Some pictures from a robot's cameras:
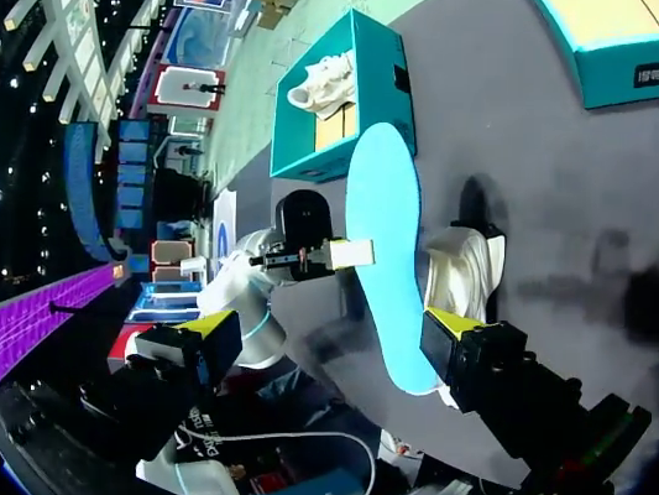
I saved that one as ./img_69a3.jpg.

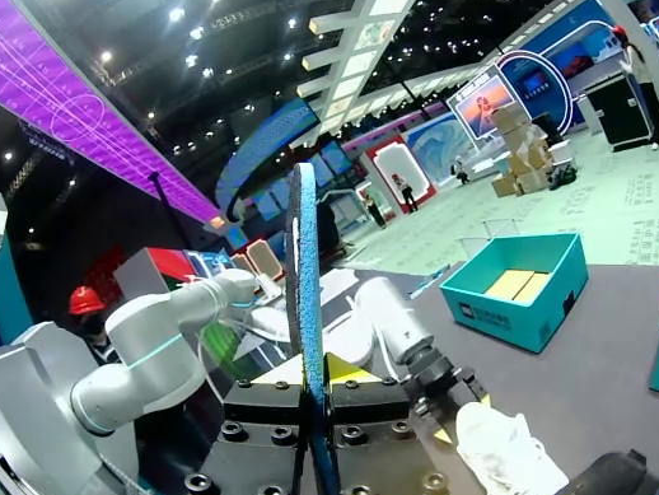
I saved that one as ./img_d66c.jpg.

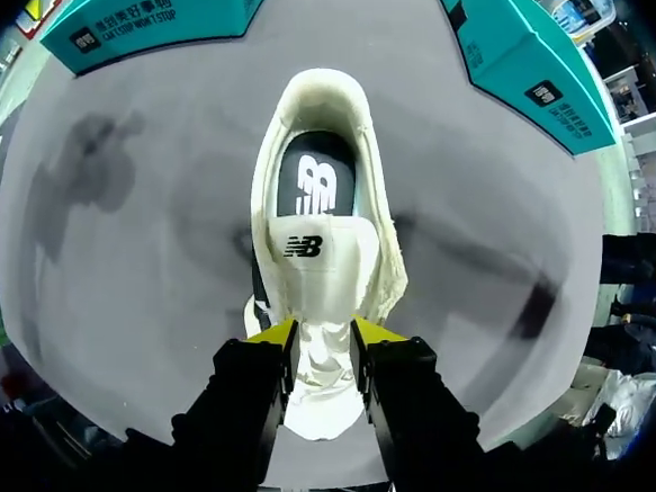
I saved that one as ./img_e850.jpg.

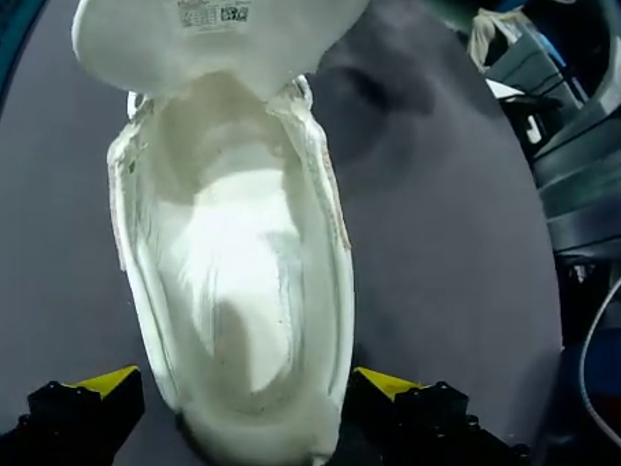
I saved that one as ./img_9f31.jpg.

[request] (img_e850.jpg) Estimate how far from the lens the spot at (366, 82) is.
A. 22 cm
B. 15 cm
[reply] A. 22 cm
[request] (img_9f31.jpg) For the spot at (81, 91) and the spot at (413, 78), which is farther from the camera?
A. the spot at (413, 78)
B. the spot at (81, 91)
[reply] A. the spot at (413, 78)
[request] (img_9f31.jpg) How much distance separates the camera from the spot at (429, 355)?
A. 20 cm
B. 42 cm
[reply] A. 20 cm
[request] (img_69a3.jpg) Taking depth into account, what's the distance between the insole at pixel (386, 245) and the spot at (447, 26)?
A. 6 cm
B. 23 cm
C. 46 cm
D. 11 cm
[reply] C. 46 cm
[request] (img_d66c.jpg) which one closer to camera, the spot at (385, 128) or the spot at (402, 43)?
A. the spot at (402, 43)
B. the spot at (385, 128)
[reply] A. the spot at (402, 43)
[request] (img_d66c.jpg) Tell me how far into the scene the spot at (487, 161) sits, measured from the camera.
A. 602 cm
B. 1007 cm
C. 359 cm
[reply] A. 602 cm
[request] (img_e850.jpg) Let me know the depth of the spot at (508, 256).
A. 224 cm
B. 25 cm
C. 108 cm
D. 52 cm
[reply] B. 25 cm
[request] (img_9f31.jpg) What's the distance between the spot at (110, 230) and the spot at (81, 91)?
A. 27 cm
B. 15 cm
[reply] B. 15 cm
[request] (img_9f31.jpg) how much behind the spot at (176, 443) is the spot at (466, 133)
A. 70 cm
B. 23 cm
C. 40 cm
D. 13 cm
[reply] D. 13 cm
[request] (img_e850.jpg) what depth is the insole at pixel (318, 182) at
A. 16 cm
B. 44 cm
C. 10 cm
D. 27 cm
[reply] A. 16 cm
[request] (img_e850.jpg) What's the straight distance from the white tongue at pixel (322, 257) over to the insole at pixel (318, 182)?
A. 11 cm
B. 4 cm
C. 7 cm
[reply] C. 7 cm
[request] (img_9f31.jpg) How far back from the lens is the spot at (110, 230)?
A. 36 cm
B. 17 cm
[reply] B. 17 cm
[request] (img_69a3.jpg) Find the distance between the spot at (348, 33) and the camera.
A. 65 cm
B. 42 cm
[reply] B. 42 cm
